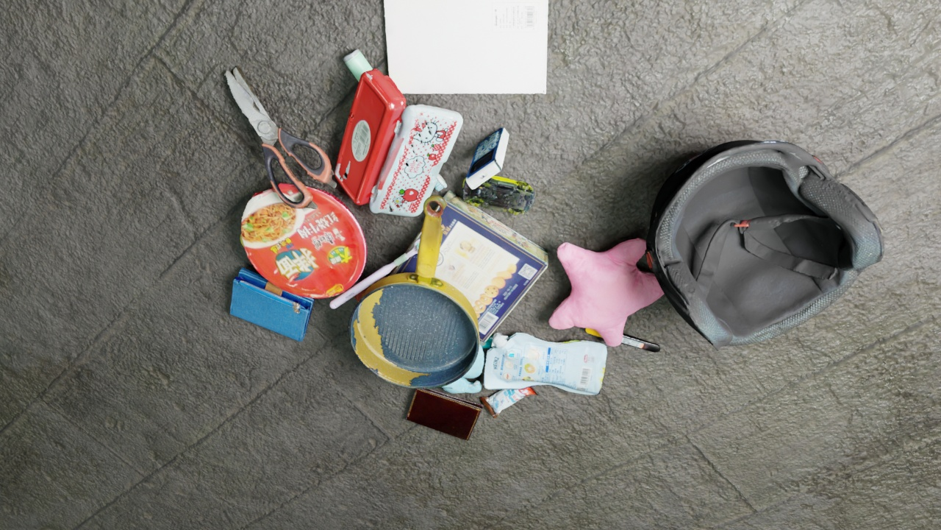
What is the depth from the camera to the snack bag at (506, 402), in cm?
115.0
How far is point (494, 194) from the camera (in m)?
0.940
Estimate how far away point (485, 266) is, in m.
1.000
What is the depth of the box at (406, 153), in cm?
91.0
